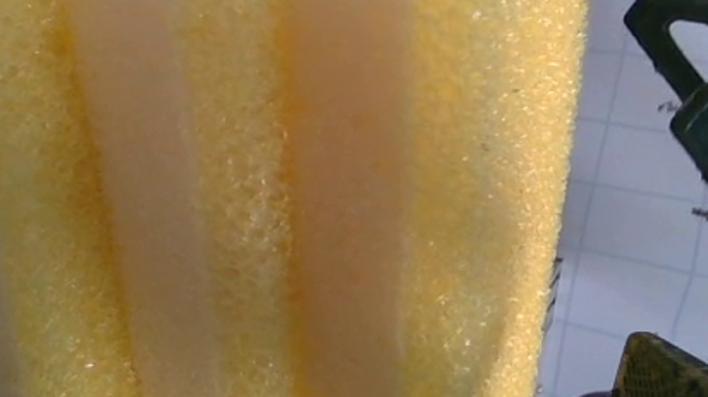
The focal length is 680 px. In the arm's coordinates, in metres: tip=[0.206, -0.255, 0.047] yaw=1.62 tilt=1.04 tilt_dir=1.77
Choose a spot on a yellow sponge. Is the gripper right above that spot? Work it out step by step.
Yellow sponge: at (439, 23)
Going straight down, the gripper lands at: (287, 374)
Error right in the image ≈ 0.000 m
Error up in the image ≈ 0.051 m
Image right, in the arm's axes = (cos(yaw), sin(yaw)) = (cos(1.62), sin(1.62)) = (-0.049, 0.999)
Image up, in the arm's axes = (-sin(yaw), cos(yaw)) = (-0.999, -0.049)
Move = error right × image right + error up × image up = 0.000 × (-0.049, 0.999) + 0.051 × (-0.999, -0.049) = (-0.051, -0.002) m
New position = tip + move = (0.206, -0.255) + (-0.051, -0.002) = (0.155, -0.257) m
Length of the move = √((-0.051)² + (-0.002)²) = 0.051 m
Lined up (within 0.02 m)? 0.051 ≥ 0.02, so no
